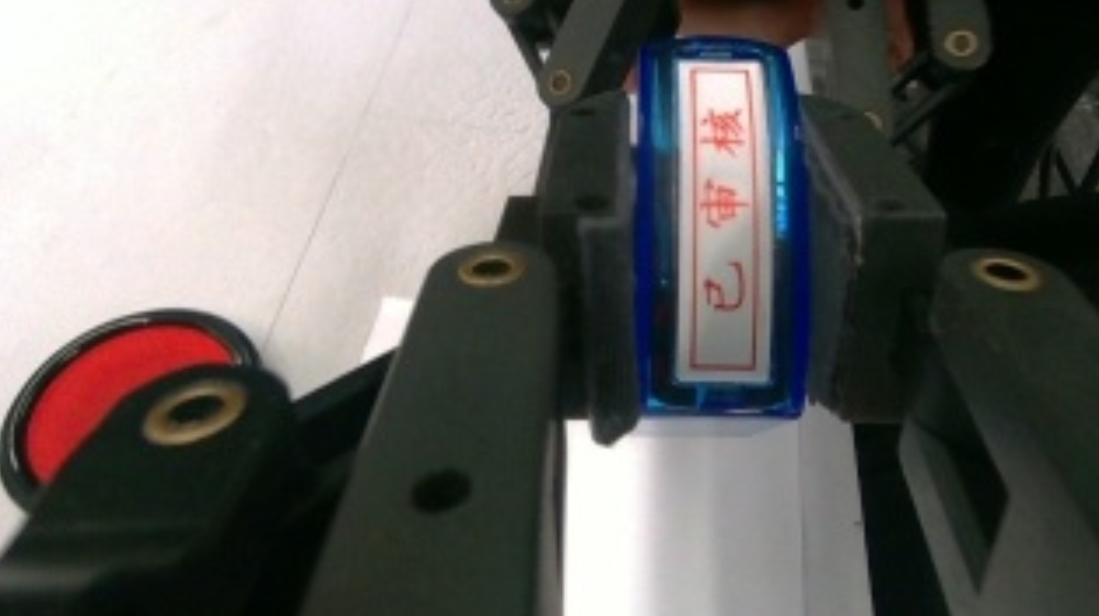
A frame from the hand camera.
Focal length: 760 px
Q1. How long is the white label? Answer in mm.
A1. 45 mm.

Q2. How wide must the gripper open to fit around the white label? Answer in mm.
A2. 12 mm.

